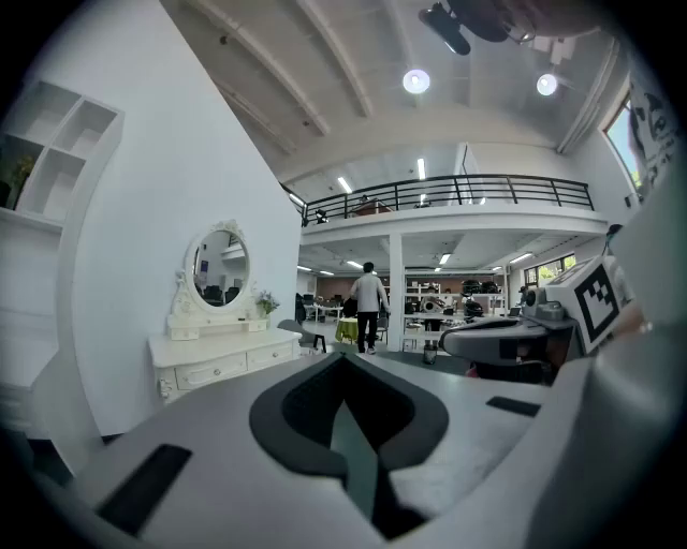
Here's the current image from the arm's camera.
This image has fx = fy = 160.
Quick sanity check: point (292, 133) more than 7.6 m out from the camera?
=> Nope
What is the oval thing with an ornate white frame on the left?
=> It is a mirror.
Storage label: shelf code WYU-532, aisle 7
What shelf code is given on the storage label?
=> The shelf code is WYU-532.
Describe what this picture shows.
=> A wide-angle view from a gripper shows a bright, white-walled workspace with furniture, a person walking or standing in the background, and a railed upper level.
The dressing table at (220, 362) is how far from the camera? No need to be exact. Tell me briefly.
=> Approximately 0.7 m.
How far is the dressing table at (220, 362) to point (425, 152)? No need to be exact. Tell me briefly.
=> Best guess: 5.6 m.
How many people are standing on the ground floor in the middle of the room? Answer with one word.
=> One
